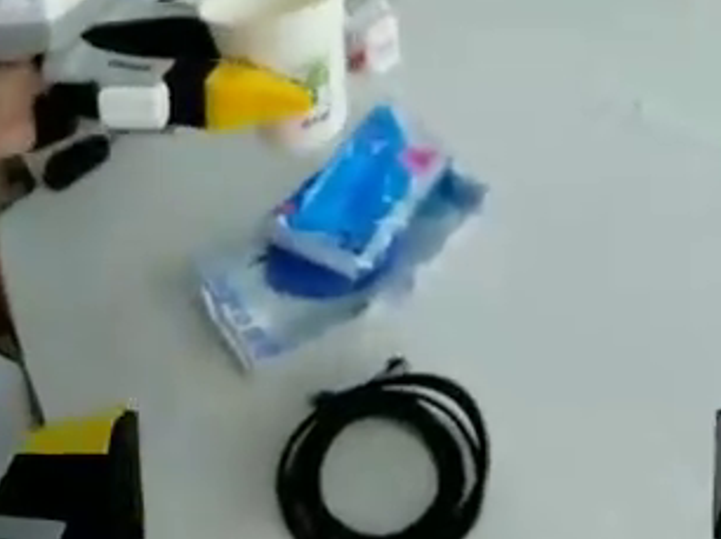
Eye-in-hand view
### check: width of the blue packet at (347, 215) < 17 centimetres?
yes

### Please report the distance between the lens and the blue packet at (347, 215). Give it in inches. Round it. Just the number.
14

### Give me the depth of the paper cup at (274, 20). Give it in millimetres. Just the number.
196

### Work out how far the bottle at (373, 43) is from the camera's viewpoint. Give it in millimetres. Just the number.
438

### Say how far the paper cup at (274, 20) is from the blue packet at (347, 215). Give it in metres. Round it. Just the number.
0.18

